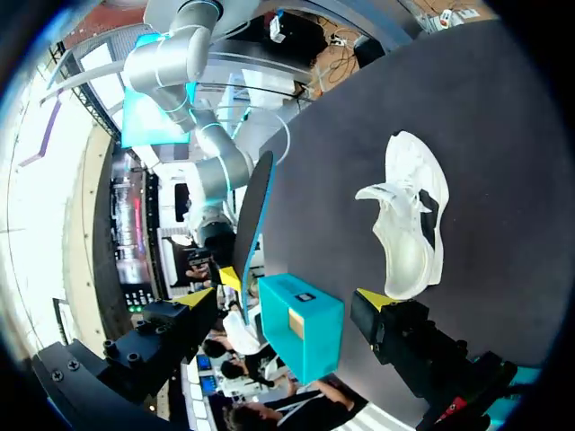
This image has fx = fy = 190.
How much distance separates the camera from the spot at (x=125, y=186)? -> 4.87 meters from the camera.
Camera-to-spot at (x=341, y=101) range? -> The camera is 0.45 meters from the spot at (x=341, y=101).
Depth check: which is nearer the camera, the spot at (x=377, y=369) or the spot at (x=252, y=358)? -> It's the spot at (x=377, y=369).
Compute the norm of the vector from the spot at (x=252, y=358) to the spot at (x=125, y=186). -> That's roughly 6.85 meters.
